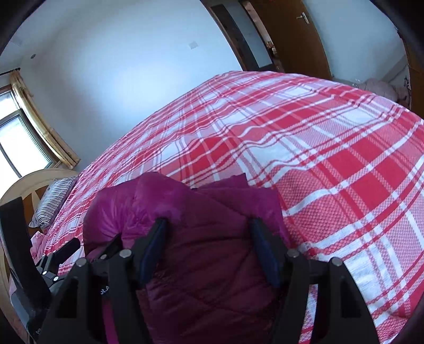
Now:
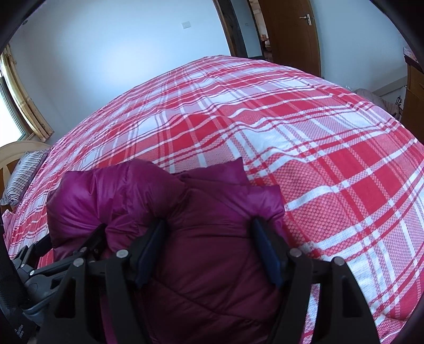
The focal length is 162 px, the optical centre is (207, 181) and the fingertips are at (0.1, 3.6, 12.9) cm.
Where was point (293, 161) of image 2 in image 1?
[292, 170]
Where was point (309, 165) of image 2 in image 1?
[309, 172]
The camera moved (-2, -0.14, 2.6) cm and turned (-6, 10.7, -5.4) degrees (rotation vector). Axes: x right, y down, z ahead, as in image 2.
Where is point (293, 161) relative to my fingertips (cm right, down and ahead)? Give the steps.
In image 1: (292, 170)
Lens distortion: large, but it mostly cancels out here
With the camera's turn undone = (292, 170) rotated by (6, -10.7, 5.4) degrees = (258, 160)
Parallax in x = 258 − 293 = -35 px
Pixels from centre = 258 − 207 = 51 px
Depth = (focal length × move right − pixels from centre × move ahead) ÷ parallax = (162 × (-2) − 51 × 2.6) ÷ (-35) = (-324 − 132.6) ÷ (-35) = -456.6 ÷ (-35) = 13.0 cm
Right of the camera ≈ 7.7 cm
Down from the camera ≈ -1.7 cm
From the fingertips = (right, down, depth) − fingertips = (7.7, -1.7, 13.0) − (0.1, 3.6, 12.9) = (7.6, -5.3, 0.1) cm
Would the fingertips close on that exact spot? no
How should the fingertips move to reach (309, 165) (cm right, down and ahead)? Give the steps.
In image 1: (309, 172)
Lens distortion: large, but it mostly cancels out here
With the camera's turn undone = (309, 172) rotated by (6, -10.7, 5.4) degrees = (273, 164)
Parallax in x = 273 − 309 = -36 px
Pixels from centre = 273 − 207 = 66 px
Depth = (focal length × move right − pixels from centre × move ahead) ÷ parallax = (162 × (-2) − 66 × 2.6) ÷ (-36) = (-324 − 171.6) ÷ (-36) = -495.6 ÷ (-36) = 13.8 cm
Right of the camera ≈ 10.2 cm
Down from the camera ≈ -1.6 cm
From the fingertips = (right, down, depth) − fingertips = (10.2, -1.6, 13.8) − (0.1, 3.6, 12.9) = (10.1, -5.2, 0.9) cm
Would the fingertips close on that exact spot? no
